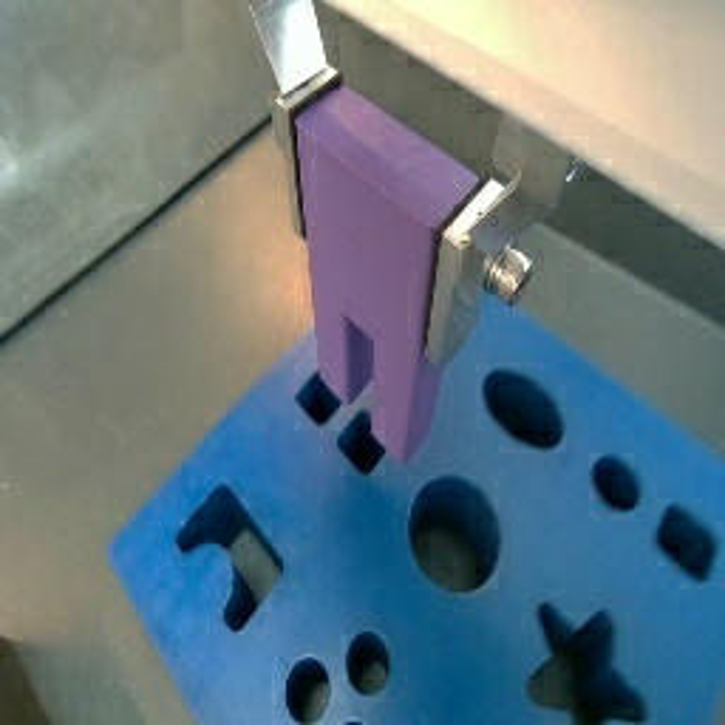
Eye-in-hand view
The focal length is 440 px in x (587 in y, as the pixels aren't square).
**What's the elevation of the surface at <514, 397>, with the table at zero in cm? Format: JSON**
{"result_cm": 3.3}

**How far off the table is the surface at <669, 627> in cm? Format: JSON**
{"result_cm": 5.0}

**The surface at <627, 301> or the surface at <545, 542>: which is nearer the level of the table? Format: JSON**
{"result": "surface at <627, 301>"}

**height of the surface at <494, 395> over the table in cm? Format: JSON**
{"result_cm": 3.3}

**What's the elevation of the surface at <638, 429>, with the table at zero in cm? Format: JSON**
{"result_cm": 5.0}

